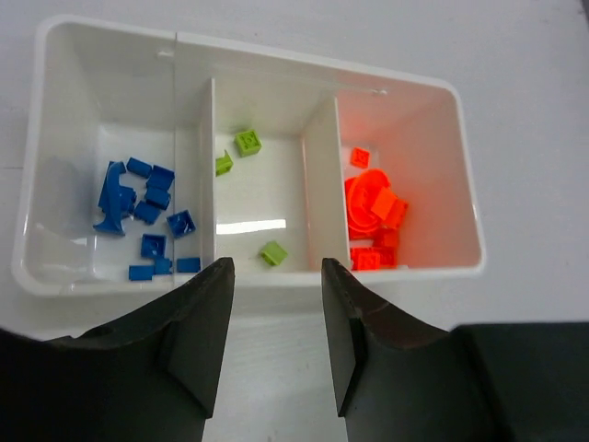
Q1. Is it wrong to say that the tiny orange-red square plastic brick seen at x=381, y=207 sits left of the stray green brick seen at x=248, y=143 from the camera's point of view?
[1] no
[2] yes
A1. 2

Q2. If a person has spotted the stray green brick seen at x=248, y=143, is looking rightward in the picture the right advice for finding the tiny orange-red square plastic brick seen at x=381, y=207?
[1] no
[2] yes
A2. 2

